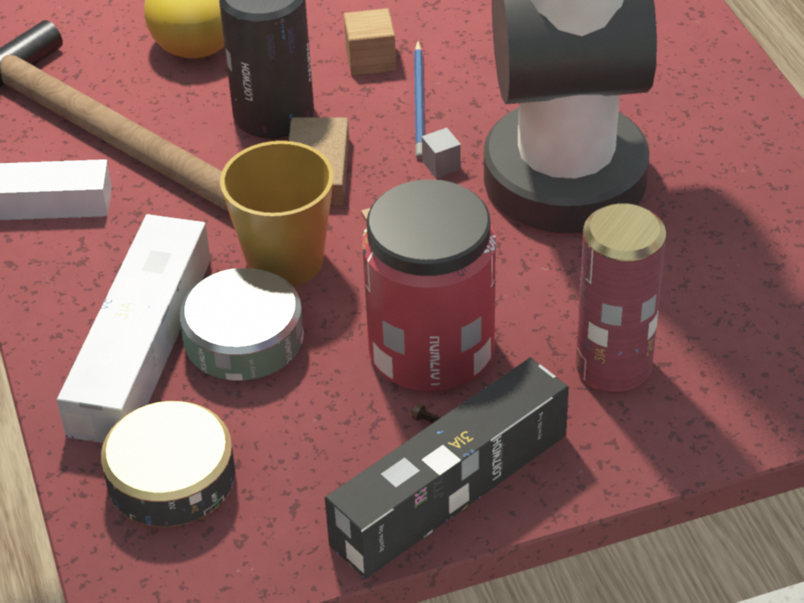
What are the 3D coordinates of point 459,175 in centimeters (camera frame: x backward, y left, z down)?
(-142.1, -4.5, -9.8)

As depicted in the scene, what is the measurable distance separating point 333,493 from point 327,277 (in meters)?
0.25

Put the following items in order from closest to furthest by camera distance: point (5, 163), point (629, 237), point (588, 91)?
1. point (629, 237)
2. point (588, 91)
3. point (5, 163)

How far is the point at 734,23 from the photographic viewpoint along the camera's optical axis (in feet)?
5.08

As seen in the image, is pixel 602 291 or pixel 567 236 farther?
pixel 567 236

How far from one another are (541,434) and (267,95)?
38.5 cm

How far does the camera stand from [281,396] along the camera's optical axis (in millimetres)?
1263

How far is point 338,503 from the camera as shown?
1.13 meters

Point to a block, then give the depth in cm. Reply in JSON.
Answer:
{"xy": [441, 152], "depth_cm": 140.4}

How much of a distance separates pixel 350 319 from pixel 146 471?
21.2 cm

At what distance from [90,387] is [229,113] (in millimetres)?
343

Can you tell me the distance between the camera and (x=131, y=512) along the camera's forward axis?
117.8cm

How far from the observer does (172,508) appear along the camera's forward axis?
45.96 inches

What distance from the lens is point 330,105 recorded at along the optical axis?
4.877 ft

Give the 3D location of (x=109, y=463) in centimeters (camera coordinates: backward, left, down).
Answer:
(-117.9, 18.9, 10.5)

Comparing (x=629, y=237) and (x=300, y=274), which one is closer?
(x=629, y=237)

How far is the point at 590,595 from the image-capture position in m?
2.08

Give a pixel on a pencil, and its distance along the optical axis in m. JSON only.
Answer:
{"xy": [419, 100], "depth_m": 1.477}

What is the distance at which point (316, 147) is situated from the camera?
4.643ft
